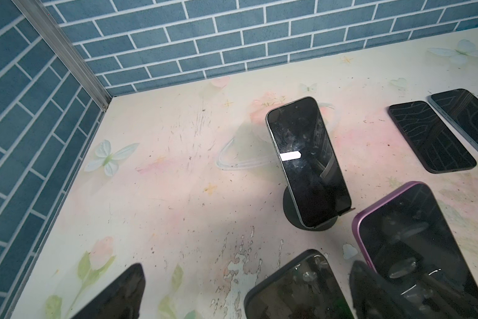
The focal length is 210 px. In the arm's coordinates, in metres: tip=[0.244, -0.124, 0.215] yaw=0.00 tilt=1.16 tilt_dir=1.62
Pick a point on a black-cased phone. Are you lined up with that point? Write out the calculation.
Black-cased phone: at (299, 288)
Going straight down, the gripper lands at: (254, 295)
Error right in the image ≈ 0.034 m
Error up in the image ≈ 0.004 m
Image right, in the arm's axes = (cos(yaw), sin(yaw)) = (cos(0.00), sin(0.00)) = (1.000, 0.000)
Image up, in the arm's axes = (-sin(yaw), cos(yaw)) = (0.000, 1.000)
Move = error right × image right + error up × image up = 0.034 × (1.000, 0.000) + 0.004 × (0.000, 1.000) = (0.034, 0.004) m
New position = tip + move = (0.244, -0.124) + (0.034, 0.004) = (0.278, -0.120) m
Length of the move = √(0.034² + 0.004²) = 0.034 m
Lined up (within 0.02 m)? 0.034 ≥ 0.02, so no
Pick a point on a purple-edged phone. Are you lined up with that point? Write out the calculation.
Purple-edged phone: at (412, 237)
Going straight down, the gripper lands at: (254, 295)
Error right in the image ≈ 0.125 m
Error up in the image ≈ 0.032 m
Image right, in the arm's axes = (cos(yaw), sin(yaw)) = (cos(0.00), sin(0.00)) = (1.000, 0.000)
Image up, in the arm's axes = (-sin(yaw), cos(yaw)) = (0.000, 1.000)
Move = error right × image right + error up × image up = 0.125 × (1.000, 0.000) + 0.032 × (0.000, 1.000) = (0.125, 0.032) m
New position = tip + move = (0.244, -0.124) + (0.125, 0.032) = (0.369, -0.092) m
Length of the move = √(0.125² + 0.032²) = 0.129 m
Lined up (within 0.02 m)? 0.129 ≥ 0.02, so no
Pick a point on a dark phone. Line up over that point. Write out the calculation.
Dark phone: at (306, 160)
Going straight down, the gripper lands at: (254, 295)
Error right in the image ≈ 0.070 m
Error up in the image ≈ 0.137 m
Image right, in the arm's axes = (cos(yaw), sin(yaw)) = (cos(0.00), sin(0.00)) = (1.000, 0.000)
Image up, in the arm's axes = (-sin(yaw), cos(yaw)) = (0.000, 1.000)
Move = error right × image right + error up × image up = 0.070 × (1.000, 0.000) + 0.137 × (0.000, 1.000) = (0.070, 0.137) m
New position = tip + move = (0.244, -0.124) + (0.070, 0.137) = (0.314, 0.013) m
Length of the move = √(0.070² + 0.137²) = 0.154 m
Lined up before moving (within 0.02 m)? 0.154 ≥ 0.02, so no
